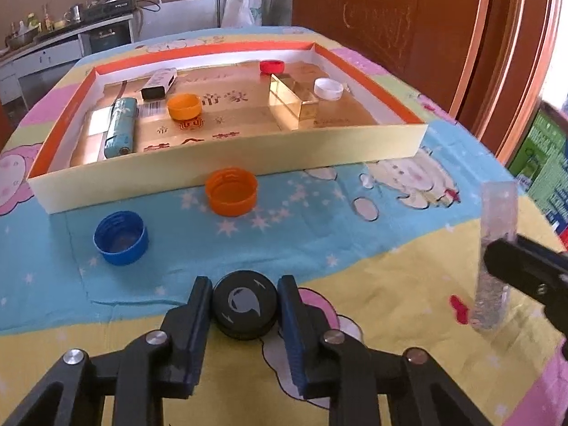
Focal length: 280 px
If this image loads line by line from the bottom up, which of the gold block at (x=293, y=101) or the black round cap at (x=245, y=311) appears on screen first? Return JSON.
Answer: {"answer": "the black round cap"}
If the red cap at (x=272, y=66) tows the blue cap at (x=121, y=237) behind it, which way is the pair heading in the image, right or left? Return JSON.
Answer: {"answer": "right"}
Coming at the blue cap at (x=121, y=237) from the side opposite the gold block at (x=293, y=101): is that the left or right in the camera image? Return JSON.
Answer: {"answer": "left"}
After the wrist spins the camera half a turn around its viewing axis, where would the teal lighter be relative to the gold block at (x=293, y=101): left or right? Return JSON.
Answer: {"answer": "right"}
If this image were projected onto a see-through screen, is the teal lighter on the right or left for viewers behind the screen? Return JSON.
Answer: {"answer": "right"}
Suppose the shallow box at (x=143, y=174) gets flicked horizontally so it crosses the whole picture before leaving. Does it go left or right? Return JSON.
Answer: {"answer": "right"}
